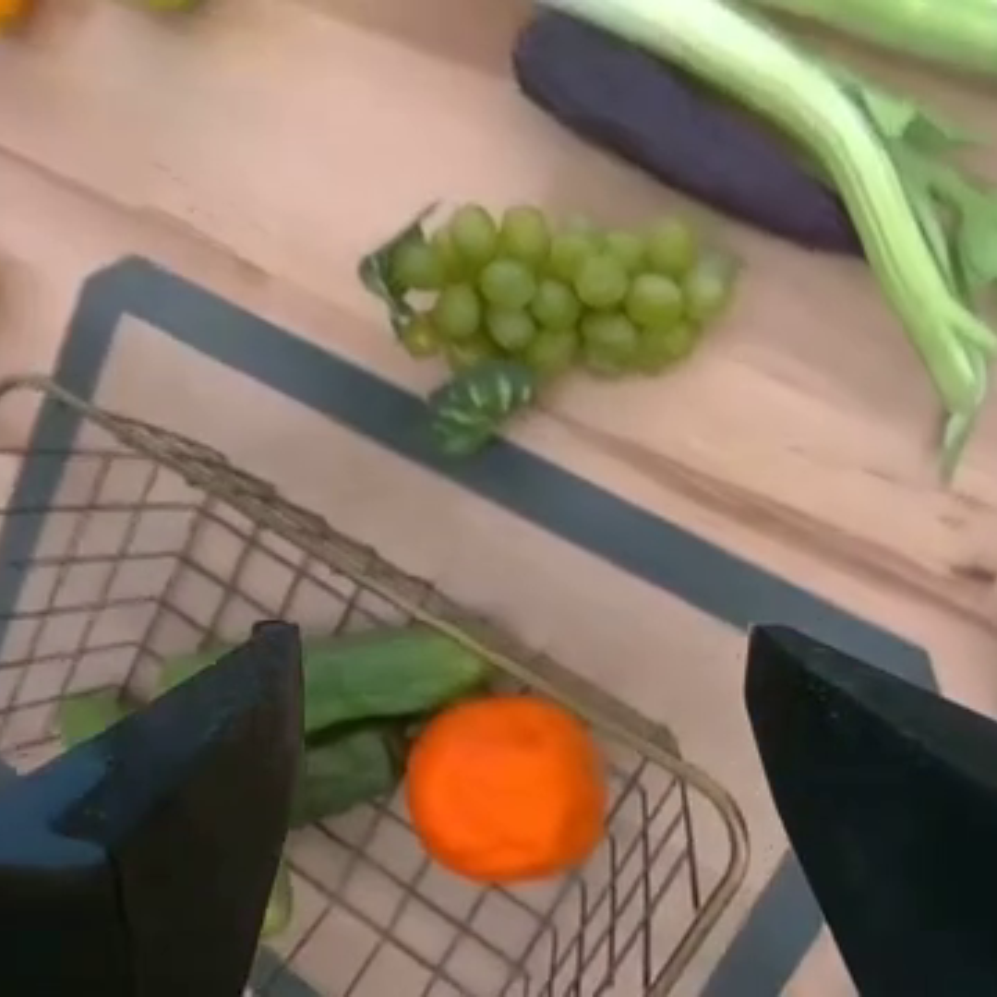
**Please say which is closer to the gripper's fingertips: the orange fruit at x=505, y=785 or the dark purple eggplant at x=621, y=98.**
orange fruit

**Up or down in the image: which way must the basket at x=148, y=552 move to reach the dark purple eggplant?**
up

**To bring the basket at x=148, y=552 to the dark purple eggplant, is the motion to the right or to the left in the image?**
right

